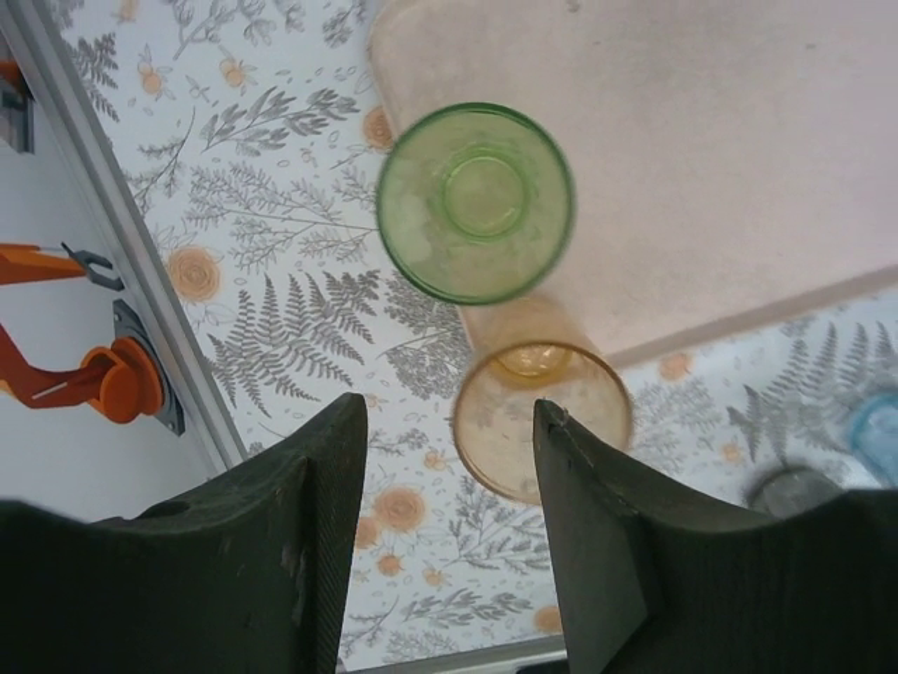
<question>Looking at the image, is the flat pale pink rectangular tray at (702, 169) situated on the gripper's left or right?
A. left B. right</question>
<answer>B. right</answer>
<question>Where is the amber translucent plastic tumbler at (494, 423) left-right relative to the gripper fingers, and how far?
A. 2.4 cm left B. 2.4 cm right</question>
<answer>B. 2.4 cm right</answer>
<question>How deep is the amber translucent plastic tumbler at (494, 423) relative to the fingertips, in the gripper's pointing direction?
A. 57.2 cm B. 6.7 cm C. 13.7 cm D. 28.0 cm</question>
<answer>B. 6.7 cm</answer>
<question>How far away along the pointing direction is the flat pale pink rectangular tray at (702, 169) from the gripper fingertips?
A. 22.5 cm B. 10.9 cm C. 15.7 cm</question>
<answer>A. 22.5 cm</answer>
